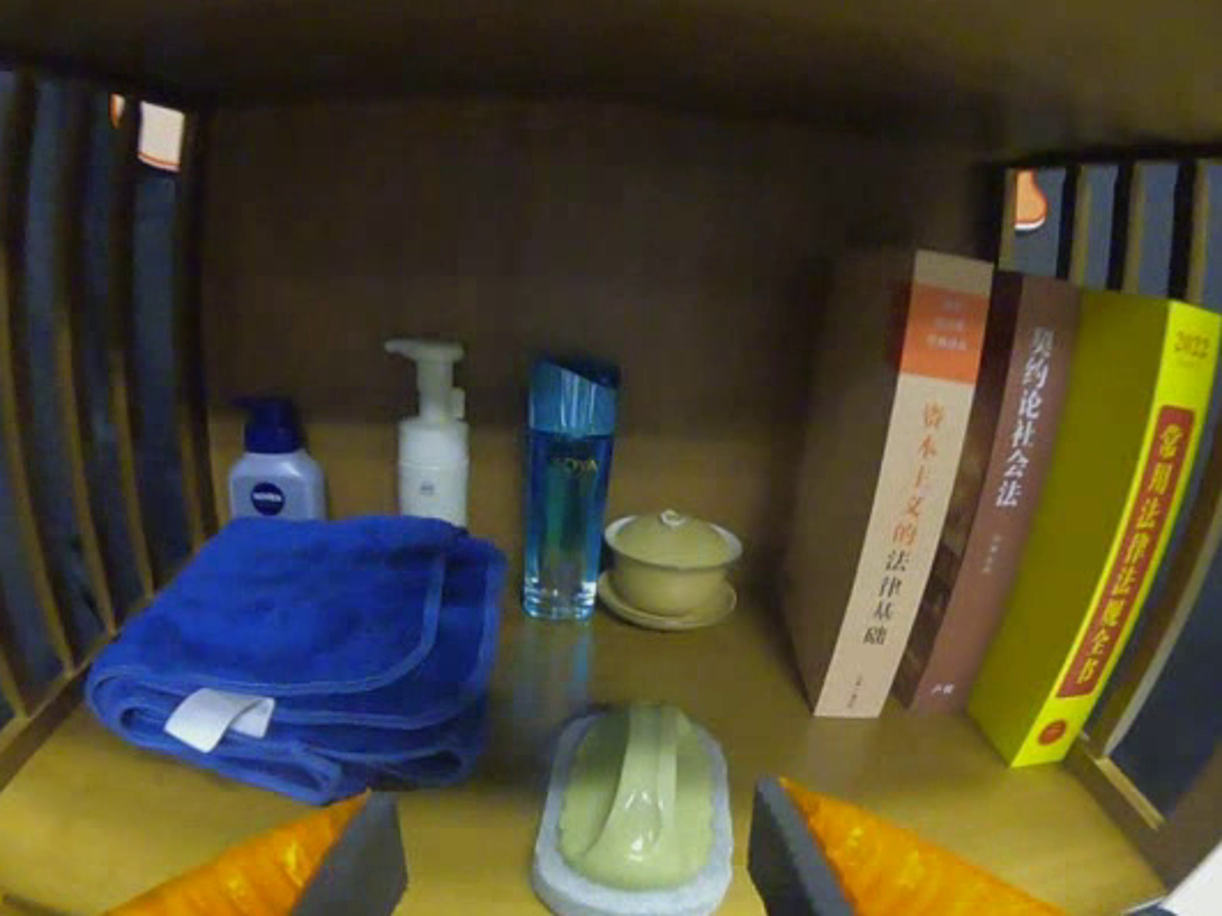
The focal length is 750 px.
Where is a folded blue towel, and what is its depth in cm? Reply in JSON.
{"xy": [309, 652], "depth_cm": 31.4}
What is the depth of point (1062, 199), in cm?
35.4
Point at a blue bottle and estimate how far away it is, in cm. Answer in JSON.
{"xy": [569, 486], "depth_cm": 44.7}
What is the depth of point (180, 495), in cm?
46.3
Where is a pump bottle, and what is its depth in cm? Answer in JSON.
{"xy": [433, 433], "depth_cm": 45.3}
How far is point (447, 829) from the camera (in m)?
0.291
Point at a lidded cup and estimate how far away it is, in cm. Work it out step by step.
Position in the image: (670, 565)
Opposite edges: (605, 564), (736, 577)
Apparent size = √((736 - 605)² + (577 - 564)²) = 132 px
Actual size ≈ 8.0 cm
Distance = focal length × actual size / apparent size = 750 × 8.0 / 132 = 45.5 cm
